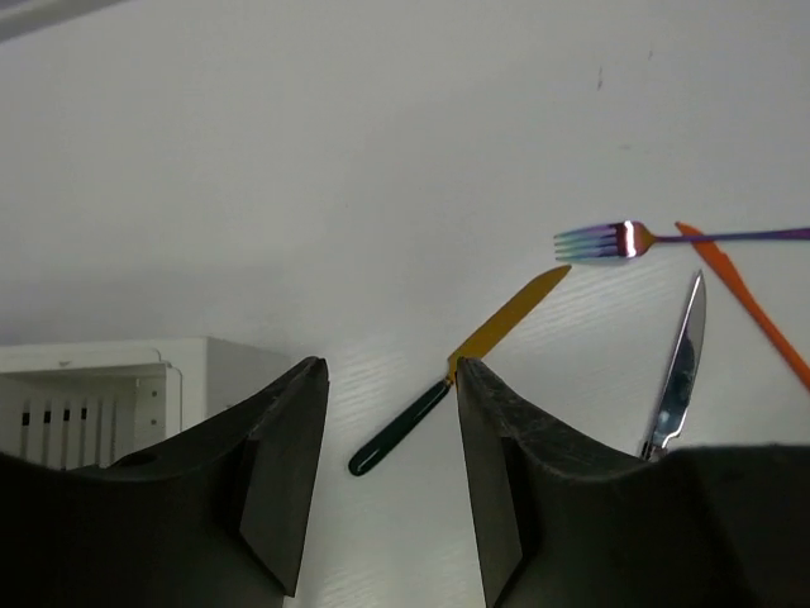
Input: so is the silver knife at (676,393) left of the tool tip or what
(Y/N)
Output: N
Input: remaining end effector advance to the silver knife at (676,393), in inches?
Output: 3 in
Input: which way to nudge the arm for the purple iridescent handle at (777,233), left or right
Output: right
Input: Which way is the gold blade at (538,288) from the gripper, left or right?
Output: right
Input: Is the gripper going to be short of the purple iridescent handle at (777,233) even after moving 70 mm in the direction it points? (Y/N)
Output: Y
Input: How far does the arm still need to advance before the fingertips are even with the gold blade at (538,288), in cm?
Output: 14 cm
